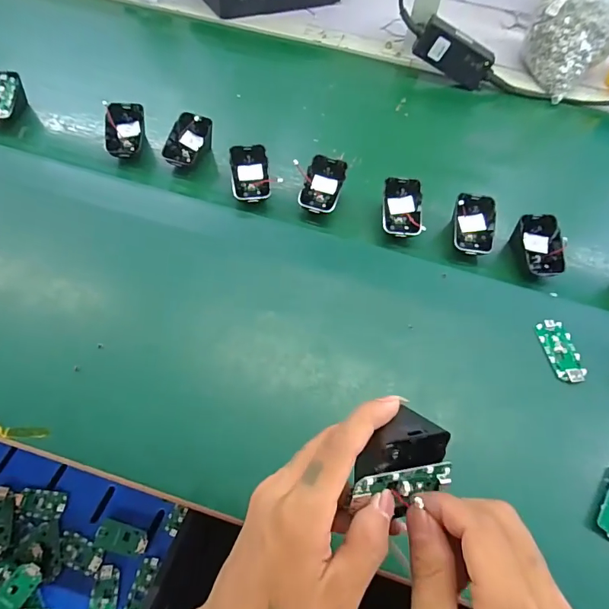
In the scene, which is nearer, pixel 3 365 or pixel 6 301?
pixel 3 365

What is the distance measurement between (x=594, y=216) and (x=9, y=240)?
35.61 inches

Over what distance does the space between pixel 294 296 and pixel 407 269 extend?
12.9 cm

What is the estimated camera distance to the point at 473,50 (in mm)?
622

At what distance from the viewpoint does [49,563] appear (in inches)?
19.23

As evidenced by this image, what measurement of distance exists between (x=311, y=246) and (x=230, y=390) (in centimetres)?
19.2

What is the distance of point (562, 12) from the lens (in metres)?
0.628

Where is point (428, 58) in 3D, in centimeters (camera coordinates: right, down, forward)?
(18.9, -37.3, 64.7)

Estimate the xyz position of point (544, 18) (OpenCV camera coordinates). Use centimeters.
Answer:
(36.2, -43.1, 64.2)

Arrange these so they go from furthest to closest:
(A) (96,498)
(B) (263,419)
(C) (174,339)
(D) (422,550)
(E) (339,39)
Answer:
1. (E) (339,39)
2. (A) (96,498)
3. (C) (174,339)
4. (B) (263,419)
5. (D) (422,550)

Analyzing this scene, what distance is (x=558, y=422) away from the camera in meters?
0.387

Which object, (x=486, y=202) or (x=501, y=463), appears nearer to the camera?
(x=501, y=463)

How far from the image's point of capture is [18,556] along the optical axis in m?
0.488

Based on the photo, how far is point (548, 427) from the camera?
1.260 feet

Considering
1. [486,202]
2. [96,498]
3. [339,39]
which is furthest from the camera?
[339,39]

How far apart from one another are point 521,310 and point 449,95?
447 mm

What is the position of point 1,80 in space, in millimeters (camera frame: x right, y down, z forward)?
(-387, -286, 543)

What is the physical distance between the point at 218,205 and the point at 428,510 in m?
0.396

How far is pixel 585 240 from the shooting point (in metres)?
0.793

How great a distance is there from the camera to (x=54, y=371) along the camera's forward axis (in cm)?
38.1

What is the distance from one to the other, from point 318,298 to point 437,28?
1.523ft

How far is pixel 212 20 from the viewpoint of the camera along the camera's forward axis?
0.752m

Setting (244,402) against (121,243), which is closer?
(244,402)
